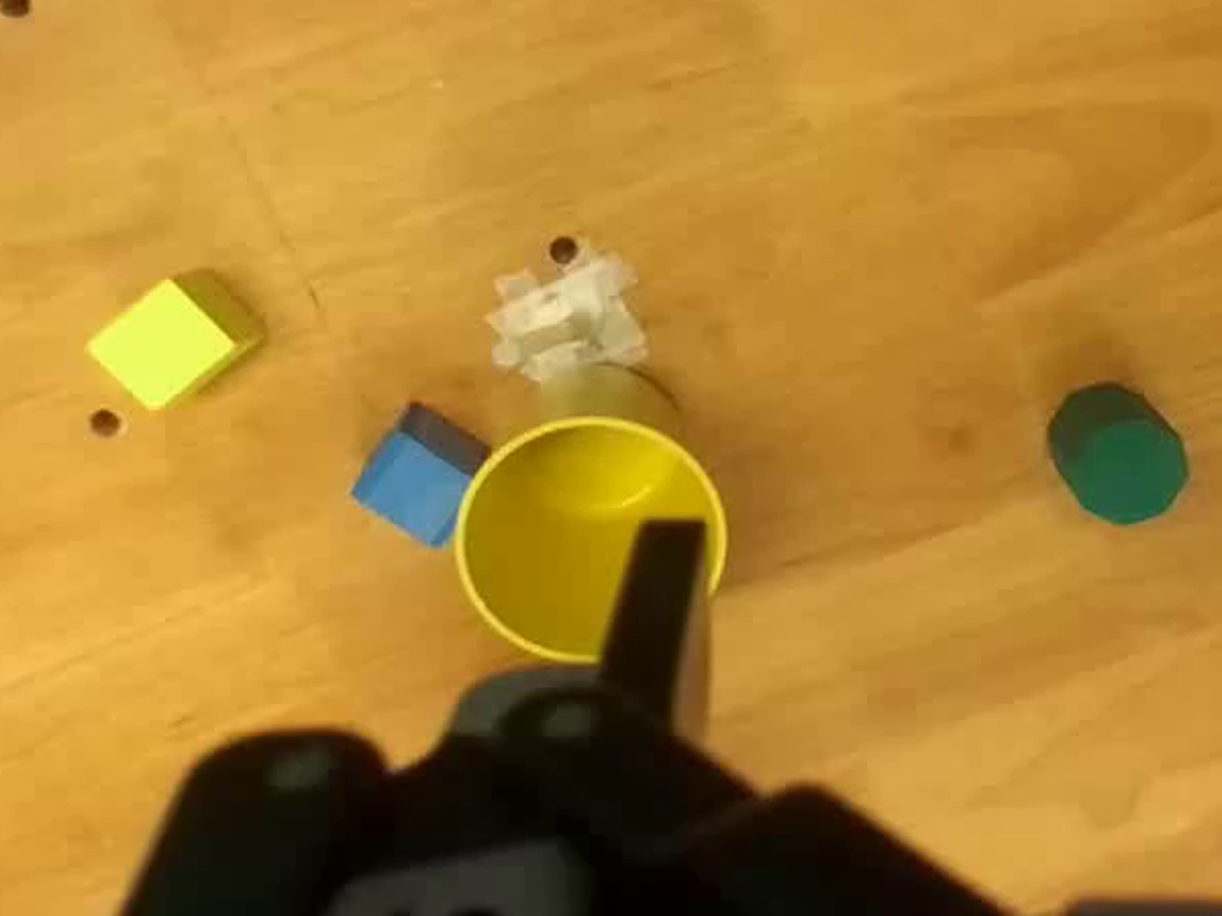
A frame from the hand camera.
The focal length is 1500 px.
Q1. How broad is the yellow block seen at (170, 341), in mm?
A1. 43 millimetres wide.

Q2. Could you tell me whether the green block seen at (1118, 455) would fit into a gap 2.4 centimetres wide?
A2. no

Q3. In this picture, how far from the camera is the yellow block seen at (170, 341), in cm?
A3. 45.4 centimetres from the camera.

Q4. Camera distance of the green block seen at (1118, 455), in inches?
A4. Looks like 19.3 inches.

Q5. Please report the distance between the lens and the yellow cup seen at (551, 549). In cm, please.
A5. Roughly 48.7 centimetres from the viewpoint.

